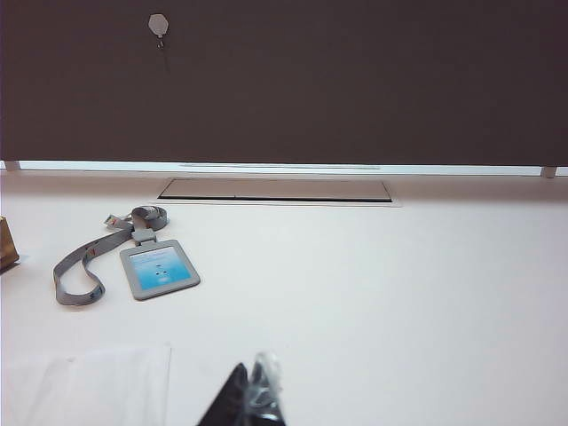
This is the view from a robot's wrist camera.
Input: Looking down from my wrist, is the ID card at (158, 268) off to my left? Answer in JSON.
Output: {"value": true}
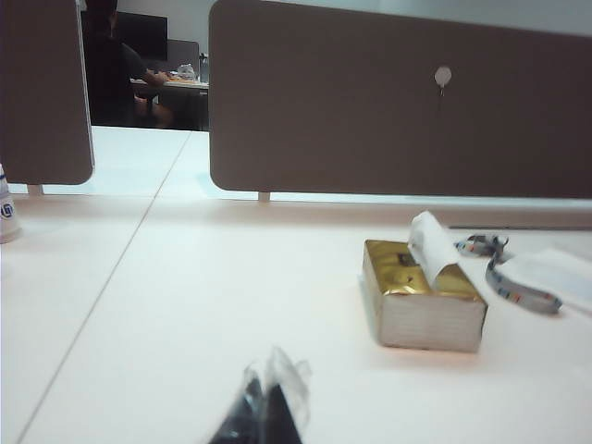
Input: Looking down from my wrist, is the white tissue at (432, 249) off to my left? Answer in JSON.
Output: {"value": false}
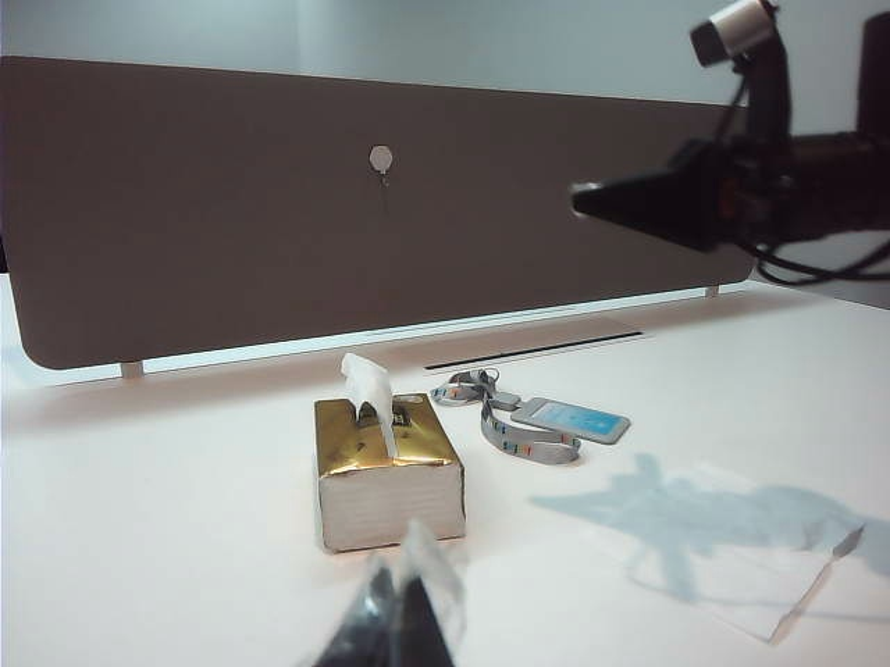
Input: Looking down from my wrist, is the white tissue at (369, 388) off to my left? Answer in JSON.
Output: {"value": true}
